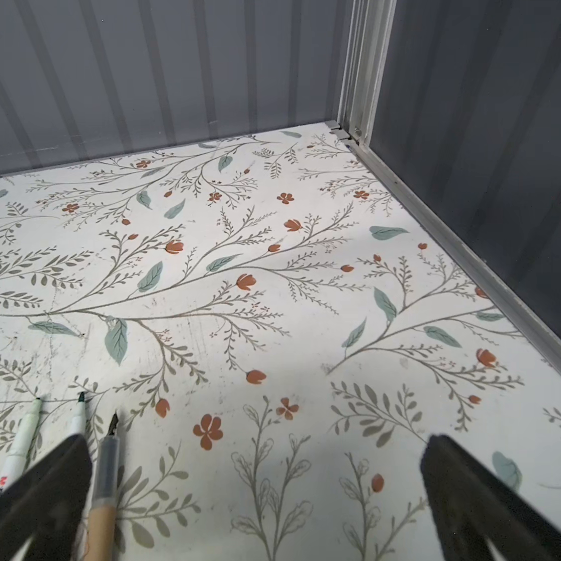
distance from fingertips to the tan pen: 12 cm.
